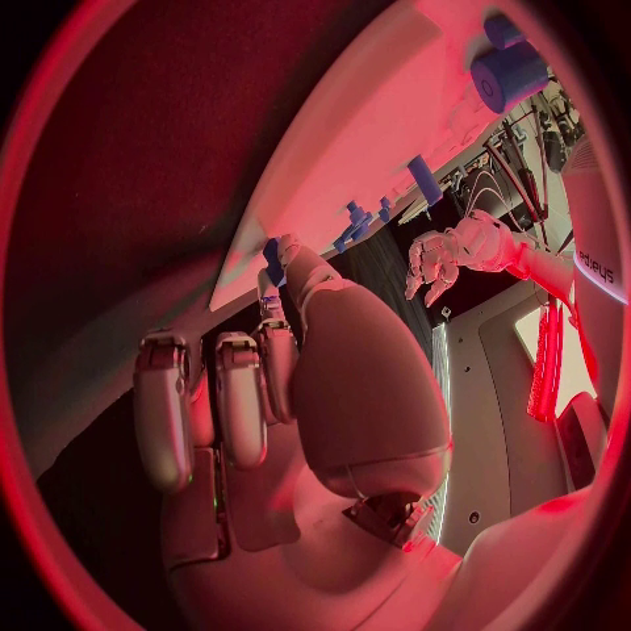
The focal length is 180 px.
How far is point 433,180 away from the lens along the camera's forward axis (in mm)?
107
